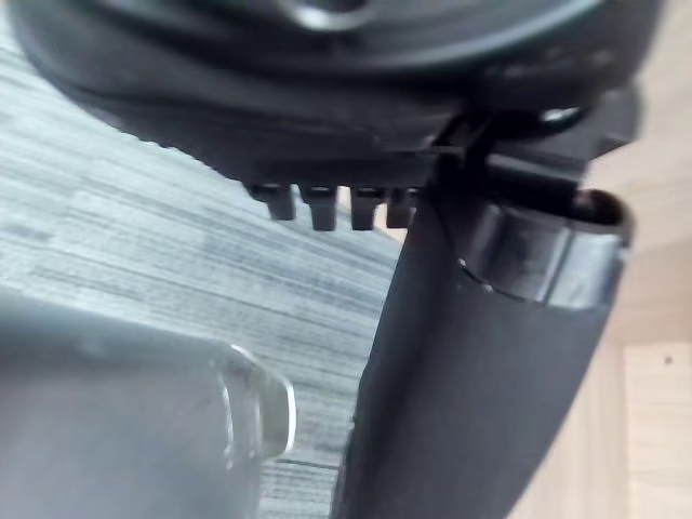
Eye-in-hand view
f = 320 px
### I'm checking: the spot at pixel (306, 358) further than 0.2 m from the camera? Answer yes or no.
Yes

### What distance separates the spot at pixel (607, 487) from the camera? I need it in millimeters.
Depth: 561 mm.

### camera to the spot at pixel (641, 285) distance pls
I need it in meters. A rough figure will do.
The spot at pixel (641, 285) sits about 0.42 m away.

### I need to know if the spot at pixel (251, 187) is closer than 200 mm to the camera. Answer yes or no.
Yes

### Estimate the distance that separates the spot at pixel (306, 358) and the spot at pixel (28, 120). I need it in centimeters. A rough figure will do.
Roughly 48 cm.

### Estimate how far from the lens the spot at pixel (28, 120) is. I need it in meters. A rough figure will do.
0.41 m, roughly.

